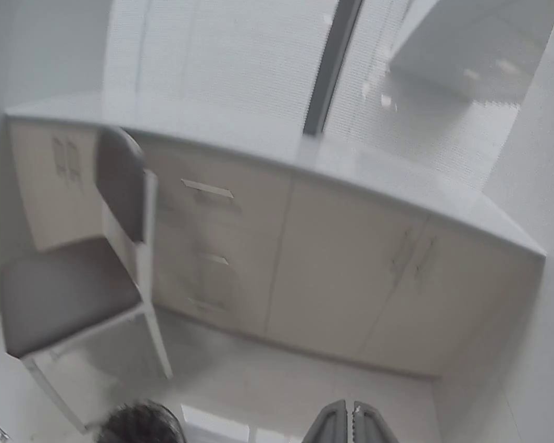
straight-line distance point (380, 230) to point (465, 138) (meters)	0.660
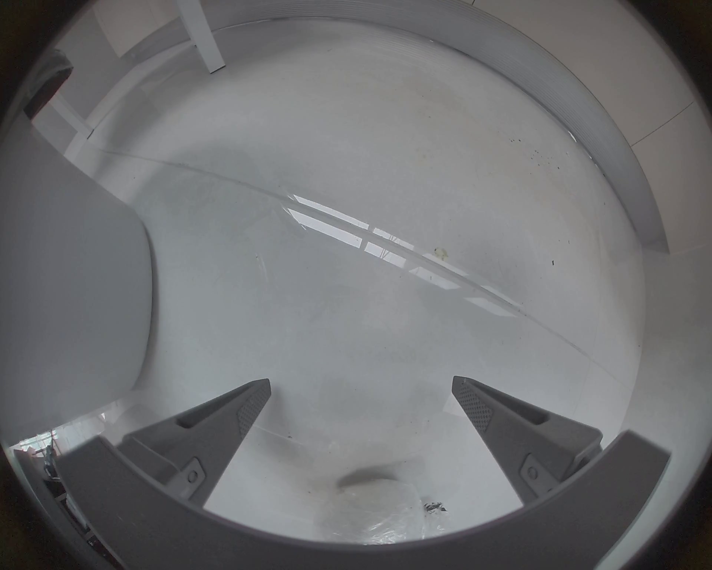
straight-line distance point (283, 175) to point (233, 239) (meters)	0.059
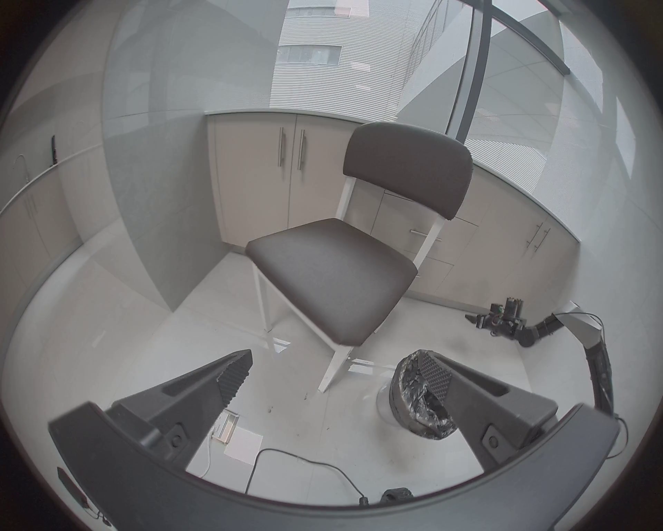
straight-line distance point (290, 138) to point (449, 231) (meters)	0.739
